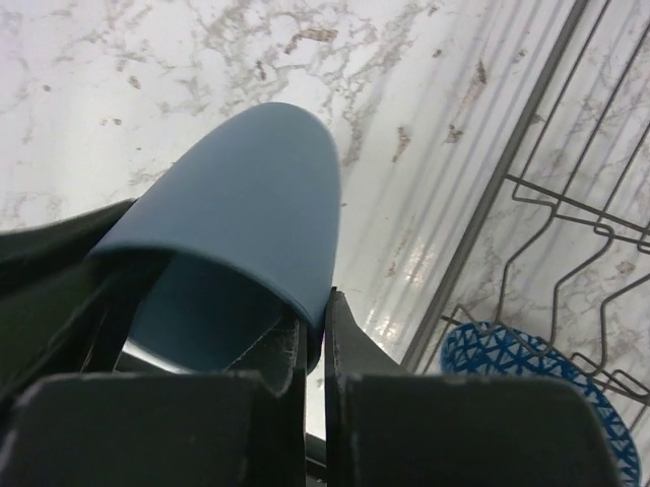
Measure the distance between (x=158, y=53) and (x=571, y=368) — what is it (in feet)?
1.230

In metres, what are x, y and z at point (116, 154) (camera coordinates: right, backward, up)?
(-0.167, -0.318, 0.072)

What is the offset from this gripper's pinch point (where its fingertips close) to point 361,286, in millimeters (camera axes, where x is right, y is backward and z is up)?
(32, -164, -12)

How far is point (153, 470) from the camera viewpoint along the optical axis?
30 mm

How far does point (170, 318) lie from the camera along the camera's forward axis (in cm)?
15.3

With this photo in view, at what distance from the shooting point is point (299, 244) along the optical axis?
0.392ft

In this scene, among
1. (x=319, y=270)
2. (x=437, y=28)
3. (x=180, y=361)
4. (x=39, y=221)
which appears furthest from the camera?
(x=39, y=221)

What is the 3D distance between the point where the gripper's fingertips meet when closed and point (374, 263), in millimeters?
165

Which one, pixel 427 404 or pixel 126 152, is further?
pixel 126 152

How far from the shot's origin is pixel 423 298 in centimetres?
30.9

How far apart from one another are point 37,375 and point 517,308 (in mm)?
305

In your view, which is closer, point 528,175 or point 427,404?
point 427,404

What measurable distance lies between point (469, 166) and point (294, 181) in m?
0.198

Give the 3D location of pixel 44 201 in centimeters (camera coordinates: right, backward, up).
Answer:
(-23.5, -33.0, 3.6)

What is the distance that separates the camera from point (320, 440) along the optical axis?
0.102m

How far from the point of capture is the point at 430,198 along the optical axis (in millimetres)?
297

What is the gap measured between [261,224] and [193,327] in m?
0.067

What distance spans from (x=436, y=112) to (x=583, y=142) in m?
0.106

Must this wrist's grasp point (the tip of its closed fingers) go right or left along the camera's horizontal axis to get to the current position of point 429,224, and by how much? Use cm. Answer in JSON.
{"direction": "right", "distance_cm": 8.2}

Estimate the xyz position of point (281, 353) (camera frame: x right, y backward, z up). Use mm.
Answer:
(-9, -87, -24)

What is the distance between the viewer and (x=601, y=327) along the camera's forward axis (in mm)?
298

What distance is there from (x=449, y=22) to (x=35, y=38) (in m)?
0.318

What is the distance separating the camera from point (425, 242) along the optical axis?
0.991ft

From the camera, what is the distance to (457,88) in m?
0.283

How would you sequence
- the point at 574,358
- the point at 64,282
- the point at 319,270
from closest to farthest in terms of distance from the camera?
the point at 64,282 → the point at 319,270 → the point at 574,358

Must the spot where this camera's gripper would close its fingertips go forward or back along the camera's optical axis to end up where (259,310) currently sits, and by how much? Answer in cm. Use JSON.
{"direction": "forward", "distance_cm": 2.0}
